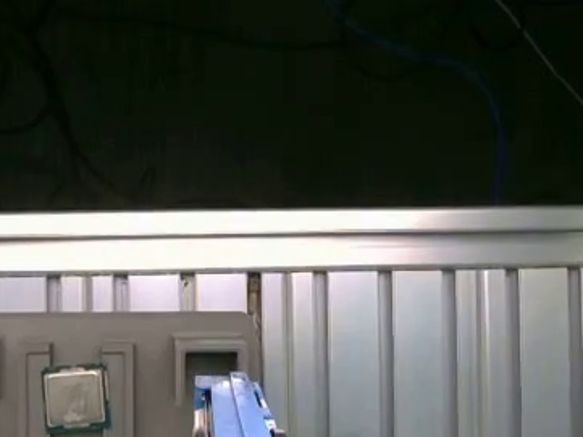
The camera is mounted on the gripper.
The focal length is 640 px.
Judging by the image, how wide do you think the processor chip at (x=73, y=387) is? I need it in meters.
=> 0.036
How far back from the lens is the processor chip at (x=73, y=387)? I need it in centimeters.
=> 35.9
